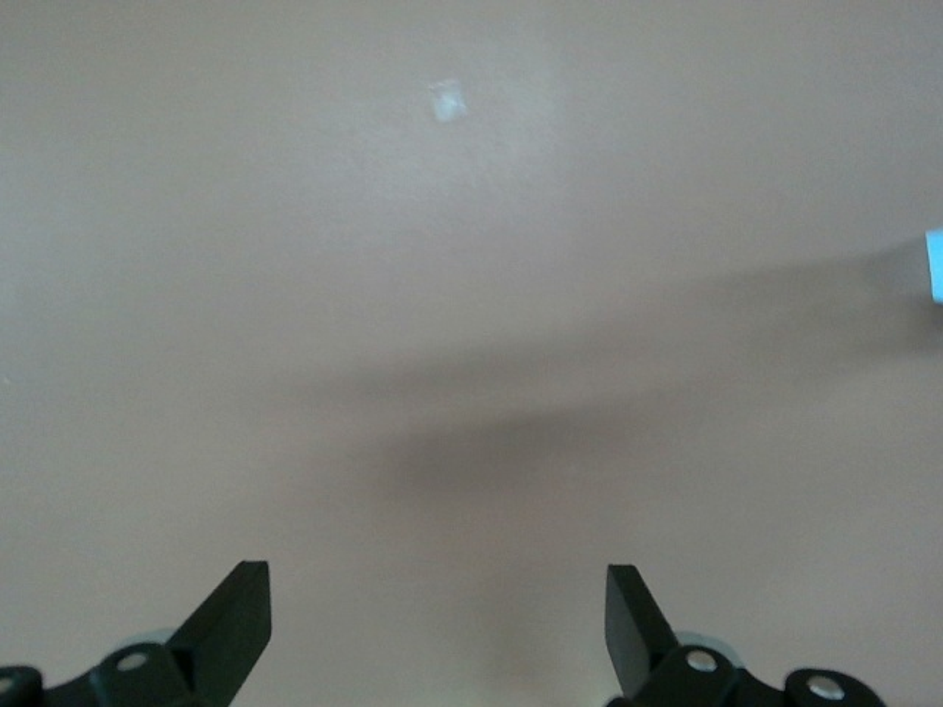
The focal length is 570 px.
(1) The small pale scrap seen at (450,106) within 100 centimeters of the fingers' ends?
Solution: Yes
